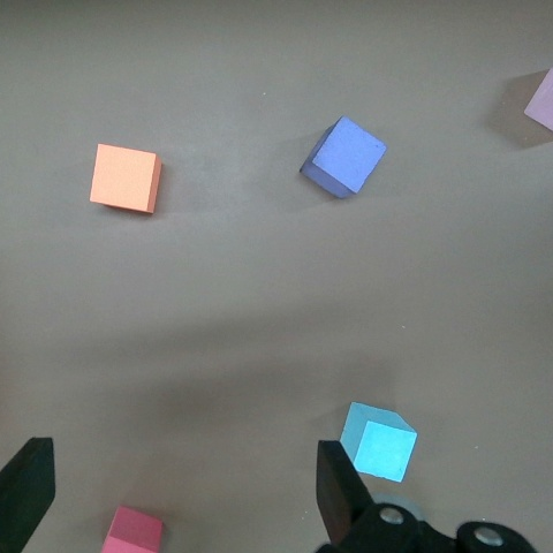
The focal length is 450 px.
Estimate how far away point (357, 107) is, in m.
0.515
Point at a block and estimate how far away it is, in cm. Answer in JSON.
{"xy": [348, 152], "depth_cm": 46.0}
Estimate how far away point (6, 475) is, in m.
0.124
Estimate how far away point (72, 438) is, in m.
0.545
